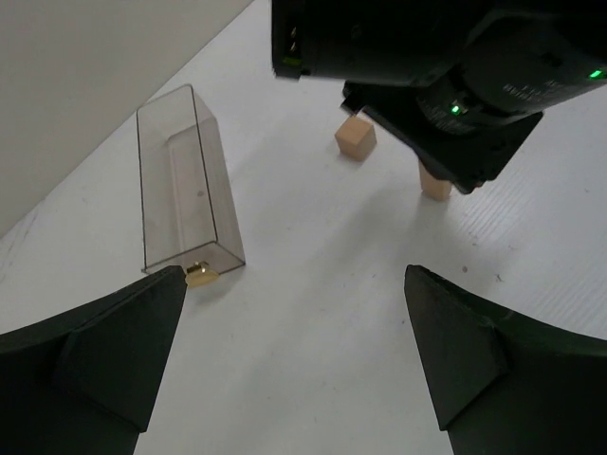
- the block at (357, 139) left/right of gripper: Right
- the block at (357, 139) along-axis offset from fingertips: 22.7 centimetres
